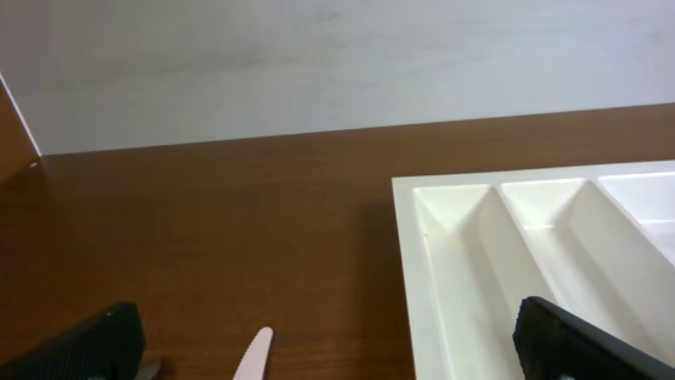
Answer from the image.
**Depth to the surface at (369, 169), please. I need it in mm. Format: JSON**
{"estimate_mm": 501}

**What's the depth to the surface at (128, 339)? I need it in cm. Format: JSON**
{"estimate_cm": 9.0}

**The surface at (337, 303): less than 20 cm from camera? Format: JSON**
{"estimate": false}

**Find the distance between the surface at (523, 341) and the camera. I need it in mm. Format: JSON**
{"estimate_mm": 94}

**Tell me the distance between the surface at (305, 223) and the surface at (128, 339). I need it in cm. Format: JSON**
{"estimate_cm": 32.8}

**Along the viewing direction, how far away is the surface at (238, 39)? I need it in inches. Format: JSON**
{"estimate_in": 21.9}

